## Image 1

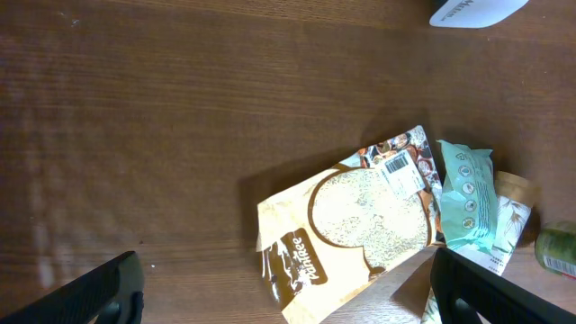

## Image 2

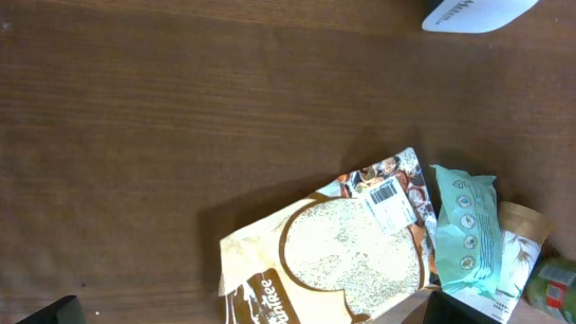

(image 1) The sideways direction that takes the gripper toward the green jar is right.
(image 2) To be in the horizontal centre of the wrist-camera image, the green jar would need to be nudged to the left.
